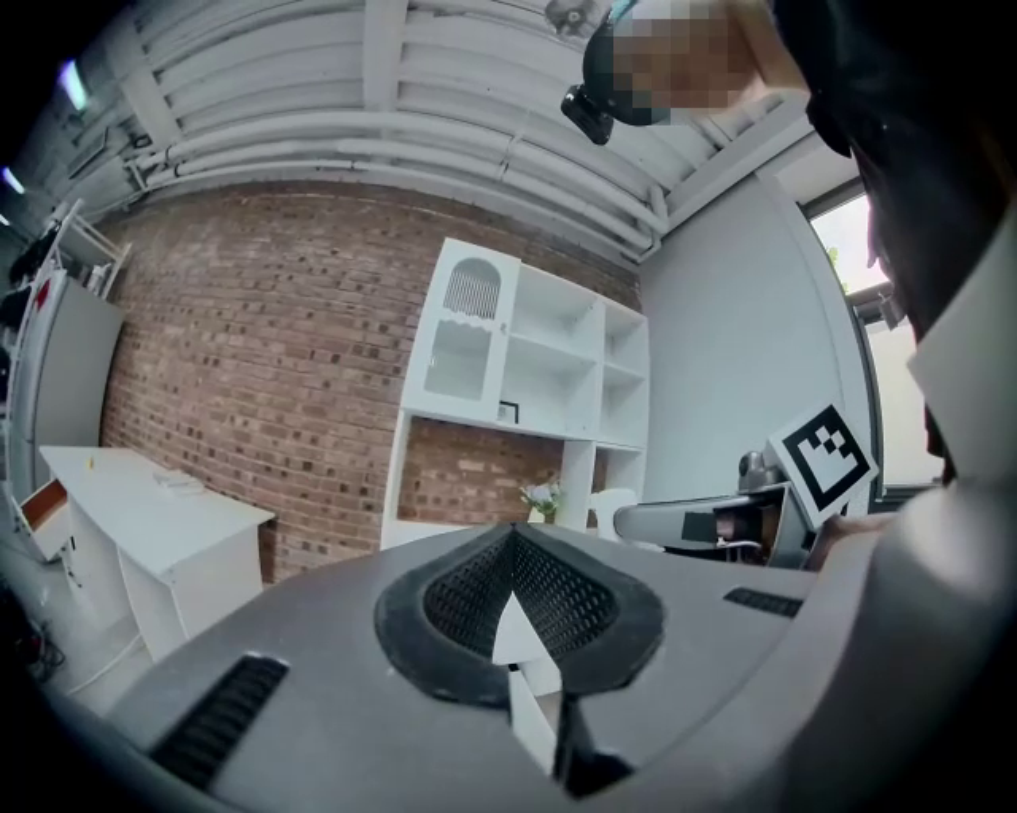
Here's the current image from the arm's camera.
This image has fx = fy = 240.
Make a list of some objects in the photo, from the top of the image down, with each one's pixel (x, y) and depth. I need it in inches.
- white cabinet: [564, 316]; 46.7 in
- white cabinet: [461, 342]; 29.9 in
- white shelf rack: [506, 343]; 31.6 in
- white cabinet: [549, 391]; 44.0 in
- small picture frame: [507, 412]; 40.3 in
- white cabinet: [623, 421]; 43.4 in

